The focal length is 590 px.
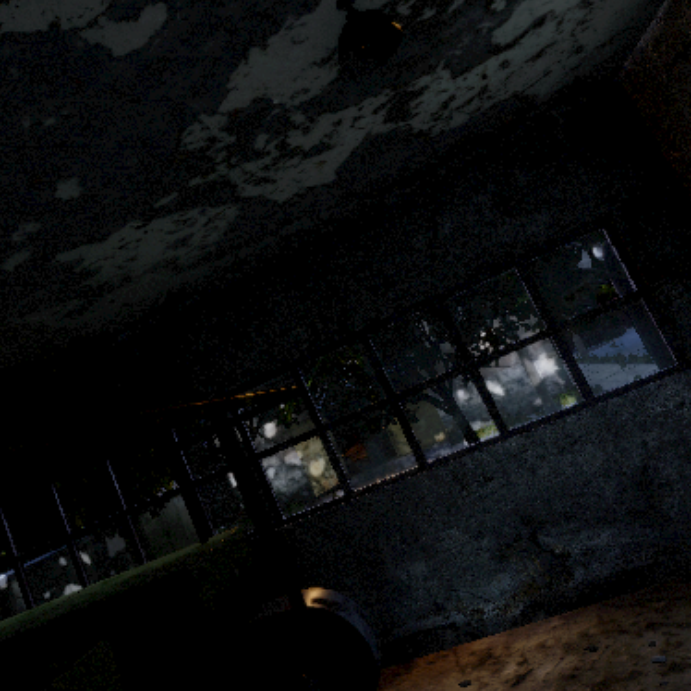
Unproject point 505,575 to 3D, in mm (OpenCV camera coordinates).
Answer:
(2304, 3493, 9534)

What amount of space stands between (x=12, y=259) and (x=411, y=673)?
26.7 feet

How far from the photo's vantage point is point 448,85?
7.00 meters

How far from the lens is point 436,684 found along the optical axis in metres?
8.67

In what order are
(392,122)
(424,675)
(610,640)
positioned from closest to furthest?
(392,122) → (610,640) → (424,675)

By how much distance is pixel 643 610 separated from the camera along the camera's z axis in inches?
343

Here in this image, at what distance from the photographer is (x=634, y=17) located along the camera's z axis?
7.71 m

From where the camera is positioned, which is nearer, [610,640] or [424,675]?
[610,640]

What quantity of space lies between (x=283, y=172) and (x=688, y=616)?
24.4 ft

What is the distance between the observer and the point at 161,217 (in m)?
6.63

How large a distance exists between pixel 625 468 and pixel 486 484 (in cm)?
192

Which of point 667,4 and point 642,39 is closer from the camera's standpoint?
point 667,4

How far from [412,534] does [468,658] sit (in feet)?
6.03

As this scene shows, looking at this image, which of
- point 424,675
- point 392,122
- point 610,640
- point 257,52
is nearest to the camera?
point 257,52

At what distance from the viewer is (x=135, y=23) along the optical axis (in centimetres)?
370

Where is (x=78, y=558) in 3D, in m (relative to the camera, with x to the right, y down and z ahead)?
(-5.12, 4.05, 10.57)

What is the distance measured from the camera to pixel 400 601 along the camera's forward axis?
973cm

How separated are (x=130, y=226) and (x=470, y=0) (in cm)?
407

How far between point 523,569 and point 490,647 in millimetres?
1229

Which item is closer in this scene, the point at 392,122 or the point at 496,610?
the point at 392,122

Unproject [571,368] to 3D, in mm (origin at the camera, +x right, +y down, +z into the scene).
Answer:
(3261, 340, 9544)

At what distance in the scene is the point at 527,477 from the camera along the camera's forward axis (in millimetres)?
9534

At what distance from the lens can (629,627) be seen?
8.42 m
